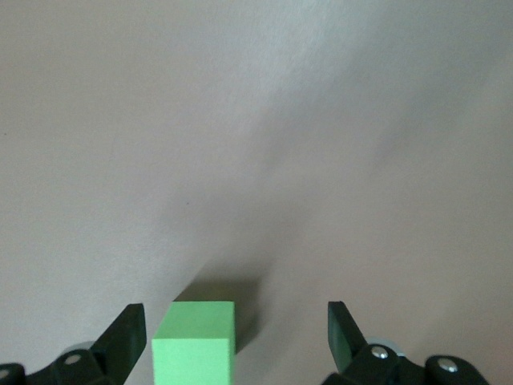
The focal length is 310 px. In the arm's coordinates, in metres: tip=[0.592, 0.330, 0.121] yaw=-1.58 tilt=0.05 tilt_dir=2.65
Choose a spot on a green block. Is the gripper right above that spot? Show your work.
Green block: pixel (193, 342)
Spot straight below the gripper: (248, 237)
Offset right in the picture ≈ -0.040 m
Offset up in the picture ≈ -0.064 m
Picture right, in the arm's axes = (cos(yaw), sin(yaw)) = (cos(-1.58), sin(-1.58)) = (-0.009, -1.000)
Picture up, in the arm's axes = (-sin(yaw), cos(yaw)) = (1.000, -0.009)
Move = offset right × picture right + offset up × picture up = -0.040 × (-0.009, -1.000) + (-0.064) × (1.000, -0.009) = (-0.064, 0.041) m
New position = tip + move = (0.592, 0.330) + (-0.064, 0.041) = (0.528, 0.371) m
Distance to move = √((-0.064)² + 0.041²) = 0.076 m
Lined up (within 0.02 m)? 0.076 ≥ 0.02, so no
